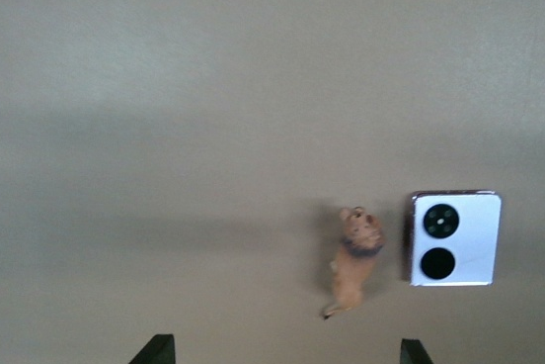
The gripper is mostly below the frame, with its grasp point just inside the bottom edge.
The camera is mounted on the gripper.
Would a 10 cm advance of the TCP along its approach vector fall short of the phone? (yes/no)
Yes.
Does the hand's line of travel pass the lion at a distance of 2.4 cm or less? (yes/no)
No.
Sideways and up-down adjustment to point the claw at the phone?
Right 13.0 cm; up 3.9 cm.
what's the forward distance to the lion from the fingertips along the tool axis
11.8 cm.
